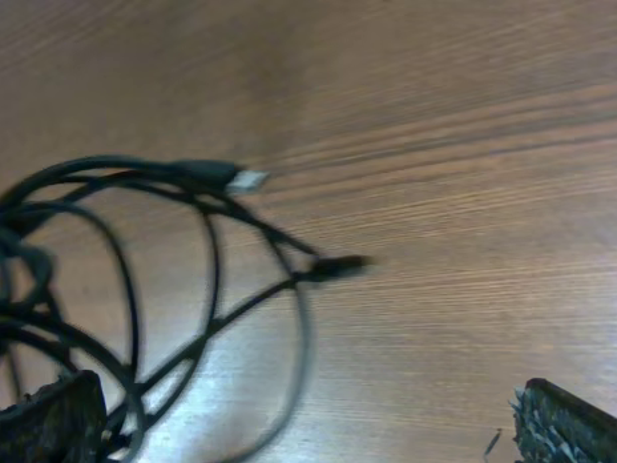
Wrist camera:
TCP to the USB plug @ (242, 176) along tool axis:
9.5 inches
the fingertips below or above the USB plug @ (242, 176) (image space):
Below
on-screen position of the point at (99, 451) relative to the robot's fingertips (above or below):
Below
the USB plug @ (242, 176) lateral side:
Left
